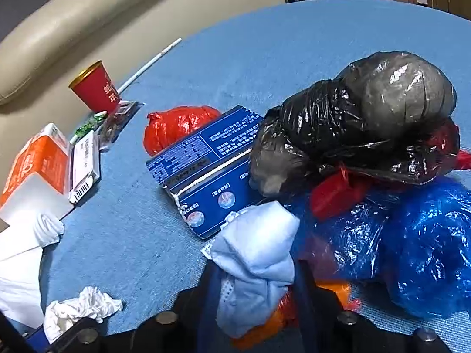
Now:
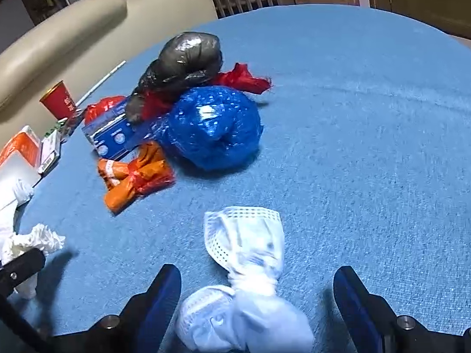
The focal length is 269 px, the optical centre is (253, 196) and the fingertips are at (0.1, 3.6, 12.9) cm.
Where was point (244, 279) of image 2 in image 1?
out of view
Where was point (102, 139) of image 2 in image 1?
[195, 202]
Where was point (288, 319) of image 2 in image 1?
out of view
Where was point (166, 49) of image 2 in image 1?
[371, 79]
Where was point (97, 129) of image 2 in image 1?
[186, 182]
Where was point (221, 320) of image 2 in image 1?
out of view
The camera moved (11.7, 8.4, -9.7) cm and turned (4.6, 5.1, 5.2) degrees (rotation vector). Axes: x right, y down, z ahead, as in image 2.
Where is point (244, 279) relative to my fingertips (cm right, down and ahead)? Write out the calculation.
In image 1: out of view, so can't triangulate
Depth by eye: about 12.9 cm
Right of the camera = (x - centre x) * depth / focal length = (244 - 253) * 12.9 / 269 = -0.4 cm
Down from the camera = (y - centre y) * depth / focal length = (279 - 196) * 12.9 / 269 = 4.0 cm
Offset = (right, down, depth) - fingertips = (-0.4, 4.0, 12.9) - (0.1, 3.6, 12.9) = (-0.5, 0.4, 0.0) cm
If I closed now, would that point be between the fingertips? yes
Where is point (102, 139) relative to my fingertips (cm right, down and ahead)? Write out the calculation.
In image 1: (195, 202)
Lens distortion: too large to triangulate
Depth by eye: about 25.9 cm
Right of the camera: about -16.8 cm
Down from the camera: about -6.3 cm
Offset = (right, down, depth) - fingertips = (-16.8, -6.3, 25.9) - (0.1, 3.6, 12.9) = (-16.9, -9.9, 13.0) cm
If I closed now, would that point be between the fingertips? no
